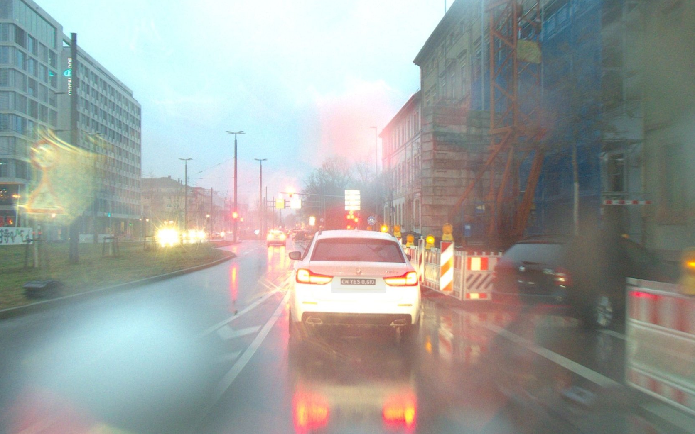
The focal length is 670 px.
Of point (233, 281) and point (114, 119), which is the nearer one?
point (233, 281)

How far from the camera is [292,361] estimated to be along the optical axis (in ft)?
26.7

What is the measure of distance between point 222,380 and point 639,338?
161 inches

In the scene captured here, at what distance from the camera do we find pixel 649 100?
20464mm

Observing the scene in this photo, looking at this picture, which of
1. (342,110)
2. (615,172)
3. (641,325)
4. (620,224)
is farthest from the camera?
(342,110)

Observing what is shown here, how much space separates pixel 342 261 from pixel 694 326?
13.4 ft

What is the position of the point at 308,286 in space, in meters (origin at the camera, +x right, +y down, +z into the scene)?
(-0.48, 0.82, 8.27)

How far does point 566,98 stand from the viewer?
15.9 m

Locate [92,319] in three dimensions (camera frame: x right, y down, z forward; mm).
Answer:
(-4905, 1883, 12900)

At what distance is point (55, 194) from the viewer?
499 inches

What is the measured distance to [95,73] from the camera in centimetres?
1275

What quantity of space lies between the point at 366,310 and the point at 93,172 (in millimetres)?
7265

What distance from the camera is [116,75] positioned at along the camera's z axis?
1298 cm

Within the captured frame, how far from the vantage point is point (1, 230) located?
40.9ft

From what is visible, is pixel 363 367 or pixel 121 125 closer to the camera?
pixel 363 367

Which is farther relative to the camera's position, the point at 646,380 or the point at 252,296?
the point at 252,296

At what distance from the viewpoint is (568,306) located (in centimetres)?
1045

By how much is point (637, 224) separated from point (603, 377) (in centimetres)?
1550

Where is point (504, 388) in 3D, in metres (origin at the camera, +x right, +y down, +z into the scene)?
(3.24, 3.37, 13.78)

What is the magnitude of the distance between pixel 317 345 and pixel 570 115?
10406mm

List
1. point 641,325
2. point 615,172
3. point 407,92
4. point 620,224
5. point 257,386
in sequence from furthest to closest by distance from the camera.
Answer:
point 620,224, point 615,172, point 407,92, point 257,386, point 641,325

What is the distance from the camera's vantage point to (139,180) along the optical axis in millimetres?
13176

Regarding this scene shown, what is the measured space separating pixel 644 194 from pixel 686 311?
621 inches
